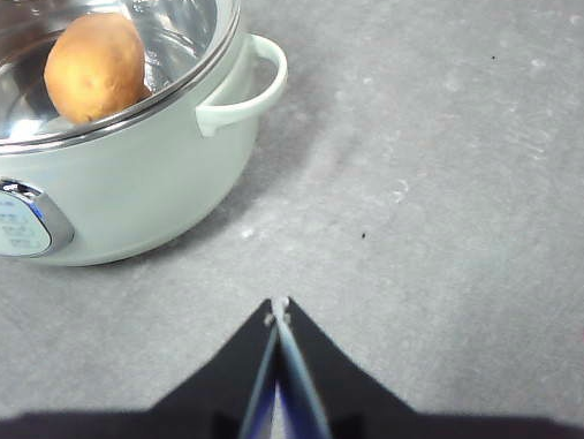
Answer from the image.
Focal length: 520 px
**Find an orange-brown potato. Give the pixel, then the depth in m.**
(95, 66), 0.339 m

**What's nearer the camera in this picture, the pot located at (75, 157) or the spot at (372, 78)?**
I'd say the pot located at (75, 157).

**How far off is the spot at (548, 80) from whoever took this picture?**
Depth: 0.472 m.

**Can you tell if the spot at (211, 74) is closer to the camera than the spot at (271, 362)? True or false?**
false

